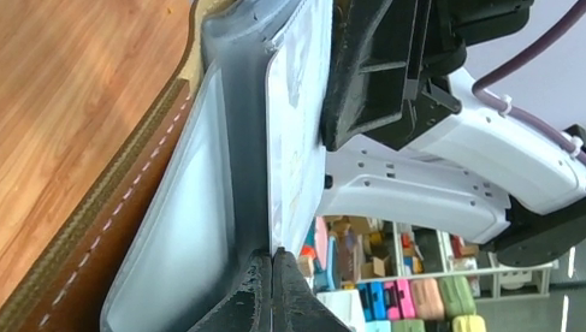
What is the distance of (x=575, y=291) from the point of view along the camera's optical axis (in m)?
4.357

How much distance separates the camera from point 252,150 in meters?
0.119

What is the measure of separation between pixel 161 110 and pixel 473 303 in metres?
4.457

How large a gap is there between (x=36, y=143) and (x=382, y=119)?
23.1 centimetres

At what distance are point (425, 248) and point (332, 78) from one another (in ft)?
14.767

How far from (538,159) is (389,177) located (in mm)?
123

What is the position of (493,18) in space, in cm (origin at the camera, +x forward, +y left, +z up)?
(30.6, -11.5, 8.4)

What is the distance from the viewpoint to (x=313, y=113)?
0.520 ft

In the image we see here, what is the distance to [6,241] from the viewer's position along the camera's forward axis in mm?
295

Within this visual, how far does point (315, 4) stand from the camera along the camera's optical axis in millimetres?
138

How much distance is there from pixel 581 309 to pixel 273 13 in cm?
498.9

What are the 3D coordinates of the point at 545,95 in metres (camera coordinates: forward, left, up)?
(0.764, -0.363, 0.101)

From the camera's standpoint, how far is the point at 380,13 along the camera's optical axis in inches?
7.69

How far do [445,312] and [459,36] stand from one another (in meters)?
4.197

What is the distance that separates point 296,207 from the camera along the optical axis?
0.156 meters

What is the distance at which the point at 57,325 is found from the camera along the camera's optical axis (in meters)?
0.076

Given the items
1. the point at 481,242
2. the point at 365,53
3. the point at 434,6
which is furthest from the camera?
the point at 481,242

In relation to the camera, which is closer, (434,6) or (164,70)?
(434,6)

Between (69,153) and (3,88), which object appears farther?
(69,153)

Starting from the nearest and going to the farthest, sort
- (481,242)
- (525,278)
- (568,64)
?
(481,242)
(568,64)
(525,278)

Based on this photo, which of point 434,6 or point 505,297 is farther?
point 505,297

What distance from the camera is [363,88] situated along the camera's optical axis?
0.220m

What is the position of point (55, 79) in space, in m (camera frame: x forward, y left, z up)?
(0.367, 0.169, 0.061)
